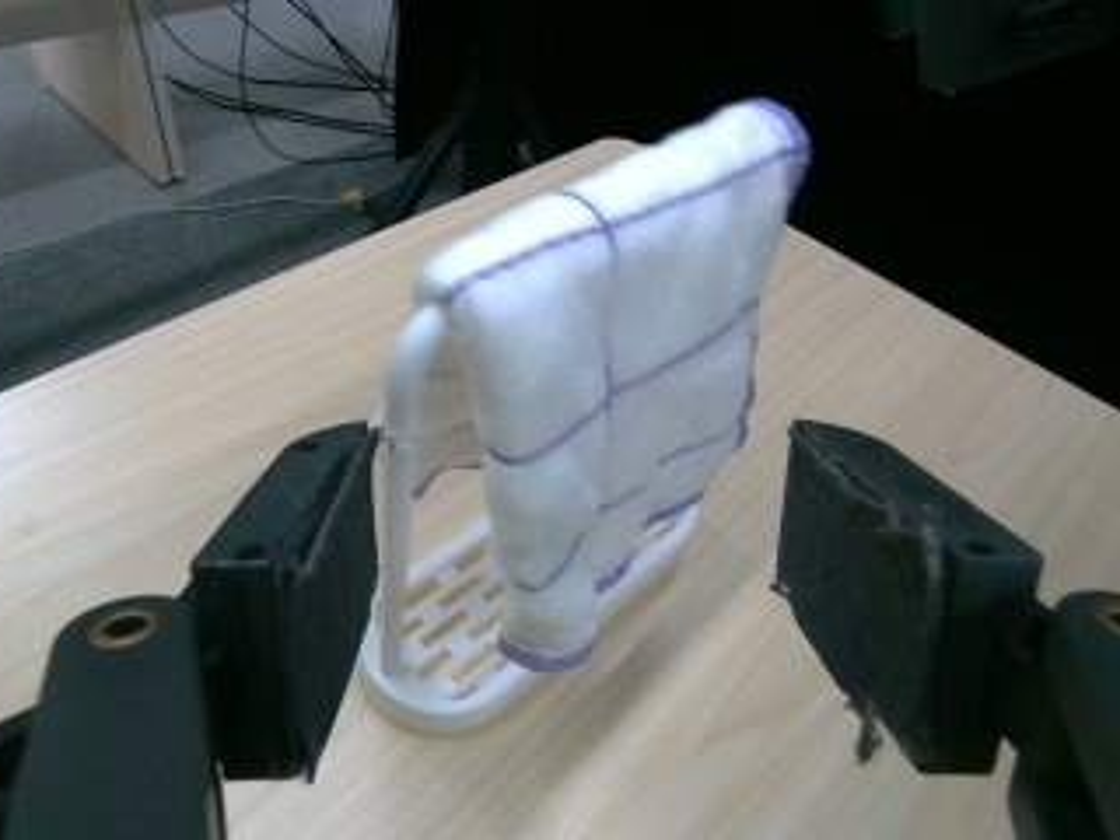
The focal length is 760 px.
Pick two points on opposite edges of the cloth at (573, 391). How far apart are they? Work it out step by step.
Actual size: about 13.7 cm
Endpoints: (512, 658), (628, 156)
Size in pixels = sqrt((628 - 512)^2 + (658 - 156)^2) = 515 px
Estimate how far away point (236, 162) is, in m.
1.656
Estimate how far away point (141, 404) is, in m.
0.370
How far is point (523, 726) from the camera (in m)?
0.289
